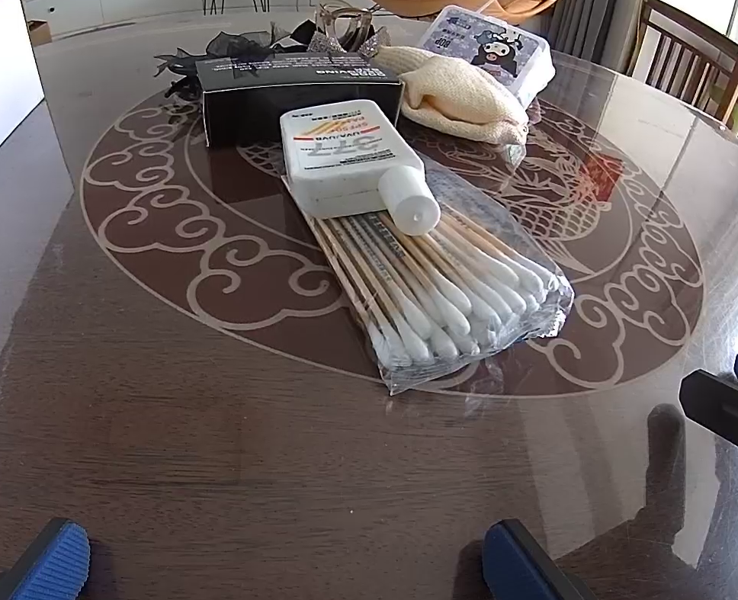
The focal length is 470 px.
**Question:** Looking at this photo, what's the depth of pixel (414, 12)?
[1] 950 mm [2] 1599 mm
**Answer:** [2]

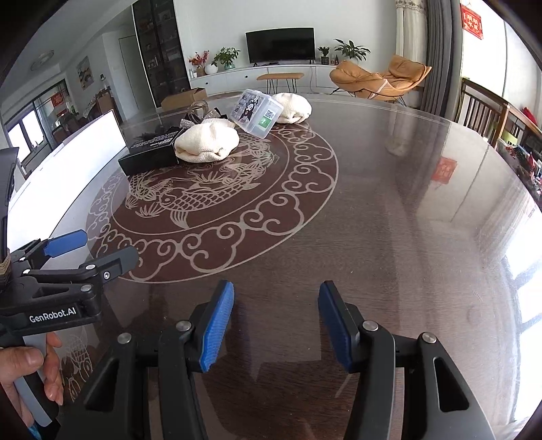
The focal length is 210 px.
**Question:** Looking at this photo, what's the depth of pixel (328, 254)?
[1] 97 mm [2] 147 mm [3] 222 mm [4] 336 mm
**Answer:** [2]

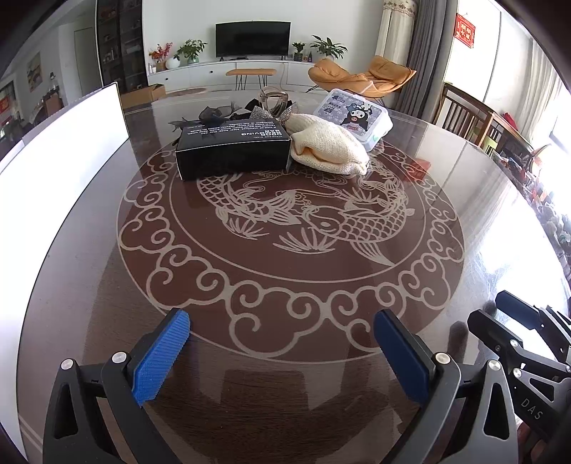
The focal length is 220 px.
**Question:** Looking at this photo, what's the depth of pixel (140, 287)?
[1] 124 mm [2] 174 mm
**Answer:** [1]

